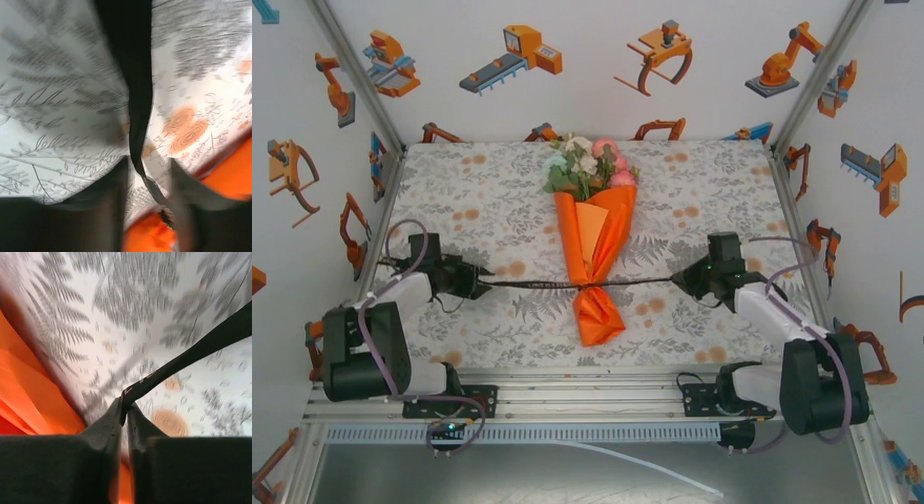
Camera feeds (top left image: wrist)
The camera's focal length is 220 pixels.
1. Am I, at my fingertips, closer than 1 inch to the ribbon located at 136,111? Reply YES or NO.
NO
